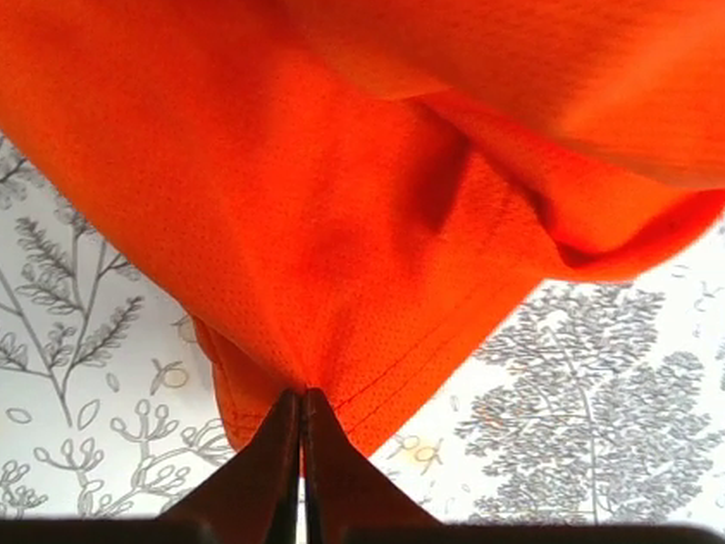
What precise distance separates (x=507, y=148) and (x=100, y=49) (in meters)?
0.086

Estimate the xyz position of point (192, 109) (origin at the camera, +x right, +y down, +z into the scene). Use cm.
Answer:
(-3.4, -3.2, 13.5)

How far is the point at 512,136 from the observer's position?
0.150 meters

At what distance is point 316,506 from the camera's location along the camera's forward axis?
8.2 centimetres

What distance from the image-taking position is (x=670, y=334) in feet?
0.708

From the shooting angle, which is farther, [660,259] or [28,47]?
[660,259]

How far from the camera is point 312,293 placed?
0.525 feet

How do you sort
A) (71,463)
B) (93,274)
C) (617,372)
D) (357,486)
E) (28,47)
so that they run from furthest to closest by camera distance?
(617,372)
(71,463)
(93,274)
(28,47)
(357,486)

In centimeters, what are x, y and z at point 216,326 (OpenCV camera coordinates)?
(-3.3, 1.2, 14.8)

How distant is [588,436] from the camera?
23.6 cm

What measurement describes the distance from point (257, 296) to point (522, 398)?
104 mm

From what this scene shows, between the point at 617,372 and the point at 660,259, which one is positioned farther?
the point at 617,372

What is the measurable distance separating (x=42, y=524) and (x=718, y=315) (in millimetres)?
224

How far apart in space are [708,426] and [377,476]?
202 mm

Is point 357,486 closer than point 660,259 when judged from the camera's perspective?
Yes

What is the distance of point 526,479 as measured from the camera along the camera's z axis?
0.793ft

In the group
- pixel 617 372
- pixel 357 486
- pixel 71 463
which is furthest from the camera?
pixel 617 372

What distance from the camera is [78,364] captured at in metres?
0.162

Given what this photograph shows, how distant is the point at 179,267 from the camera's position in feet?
0.464

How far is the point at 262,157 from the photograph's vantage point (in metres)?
0.144

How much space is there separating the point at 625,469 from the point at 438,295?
0.133 meters

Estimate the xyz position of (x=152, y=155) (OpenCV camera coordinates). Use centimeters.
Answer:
(-4.2, -2.3, 13.3)
